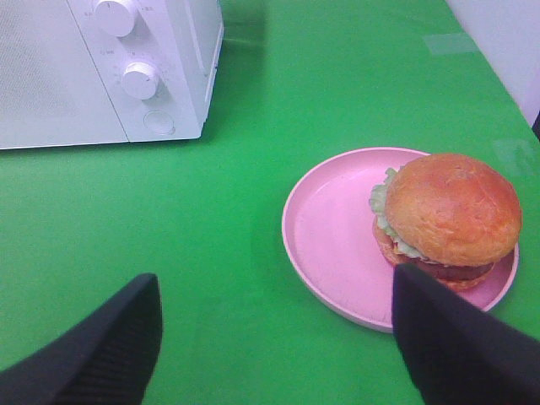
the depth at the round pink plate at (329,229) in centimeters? 42.8 centimetres
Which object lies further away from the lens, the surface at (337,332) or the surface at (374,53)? the surface at (374,53)
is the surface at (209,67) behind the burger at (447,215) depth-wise yes
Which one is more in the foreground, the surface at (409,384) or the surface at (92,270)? the surface at (409,384)
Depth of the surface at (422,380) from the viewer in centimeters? 9.9 centimetres
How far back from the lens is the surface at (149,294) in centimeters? 11.9 centimetres
